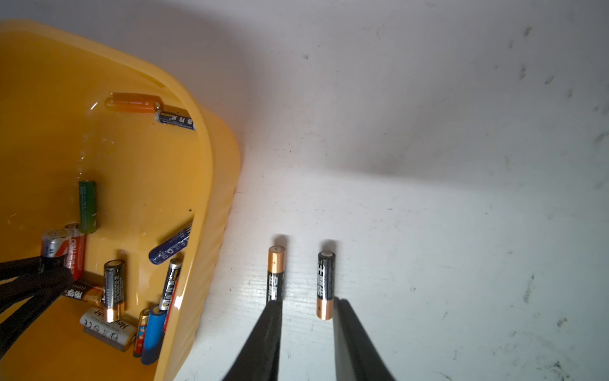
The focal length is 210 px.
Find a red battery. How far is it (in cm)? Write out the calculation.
Pixel: (75, 259)
Opposite edges: (75, 223), (76, 279)
Apparent size = √((76 - 75)² + (279 - 223)²) = 56 px
True size ≈ 4.9 cm
Distance from the camera = focal length · true size / apparent size = 210 · 4.9 / 56 = 18.4 cm
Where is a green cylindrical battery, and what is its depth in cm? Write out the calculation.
Pixel: (85, 185)
Opposite edges: (87, 180), (88, 233)
Apparent size = √((88 - 87)² + (233 - 180)²) = 53 px
True size ≈ 4.3 cm
Distance from the camera = focal length · true size / apparent size = 210 · 4.3 / 53 = 17.0 cm
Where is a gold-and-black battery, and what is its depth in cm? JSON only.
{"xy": [326, 258], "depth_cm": 16.2}
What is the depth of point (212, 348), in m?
0.194
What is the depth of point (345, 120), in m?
0.162
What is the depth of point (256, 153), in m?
0.171
